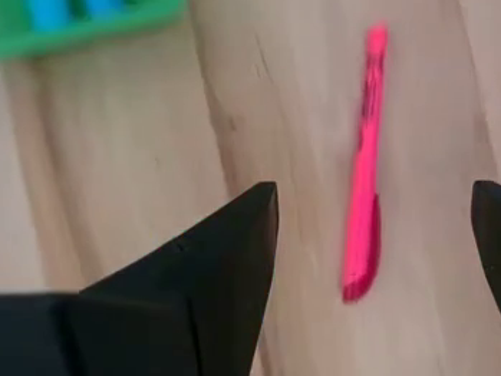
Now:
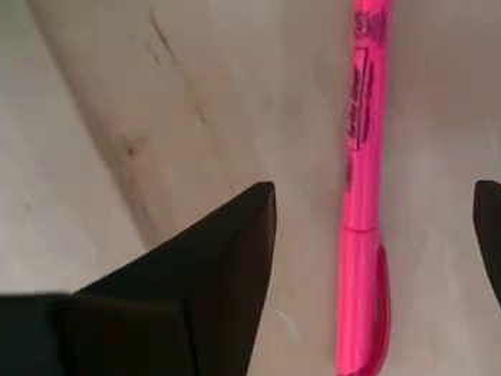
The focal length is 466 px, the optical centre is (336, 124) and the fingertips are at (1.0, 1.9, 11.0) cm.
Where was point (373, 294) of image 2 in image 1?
[370, 233]
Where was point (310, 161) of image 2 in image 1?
[338, 135]
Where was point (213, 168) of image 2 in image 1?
[280, 141]
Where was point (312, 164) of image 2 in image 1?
[339, 137]
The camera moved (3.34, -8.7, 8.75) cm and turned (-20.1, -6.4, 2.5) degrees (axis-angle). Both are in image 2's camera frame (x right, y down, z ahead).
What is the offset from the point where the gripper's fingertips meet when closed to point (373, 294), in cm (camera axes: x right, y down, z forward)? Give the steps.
In image 1: (370, 233)
Lens distortion: small
With the camera's turn undone = (370, 233) rotated by (20.1, 6.4, -2.5) degrees = (424, 65)
Parallax in y = 65 - 294 = -229 px
Pixels from centre = 65 - 124 = -59 px
Depth = (focal length · move down - pixels from centre · move ahead) / parallax = (466 · (-8.7) - (-59) · 8.75) / (-229) = (-4054.2 - (-516.25)) / (-229) = -3537.95 / (-229) = 15.4 cm
Right of the camera = (x - centre x) · depth / focal length = (373 - 336) · 15.4 / 466 = 1.2 cm
Down from the camera = (y - centre y) · depth / focal length = (294 - 124) · 15.4 / 466 = 5.6 cm
From the fingertips = (right, down, depth) - fingertips = (1.2, 5.6, 15.4) - (1.0, 1.9, 11.0) = (0.2, 3.7, 4.4) cm
If I closed now, would that point be between the fingertips? no
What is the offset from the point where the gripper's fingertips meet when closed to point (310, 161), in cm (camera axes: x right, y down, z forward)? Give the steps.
In image 1: (338, 135)
Lens distortion: small
With the camera's turn undone = (338, 135) rotated by (20.1, 6.4, -2.5) degrees = (389, -36)
Parallax in y = -36 - 161 = -197 px
Pixels from centre = -36 - 124 = -160 px
Depth = (focal length · move down - pixels from centre · move ahead) / parallax = (466 · (-8.7) - (-160) · 8.75) / (-197) = (-4054.2 - (-1400)) / (-197) = -2654.2 / (-197) = 13.5 cm
Right of the camera = (x - centre x) · depth / focal length = (310 - 336) · 13.5 / 466 = -0.8 cm
Down from the camera = (y - centre y) · depth / focal length = (161 - 124) · 13.5 / 466 = 1.1 cm
From the fingertips = (right, down, depth) - fingertips = (-0.8, 1.1, 13.5) - (1.0, 1.9, 11.0) = (-1.8, -0.8, 2.5) cm
If I closed now, would that point be between the fingertips? no
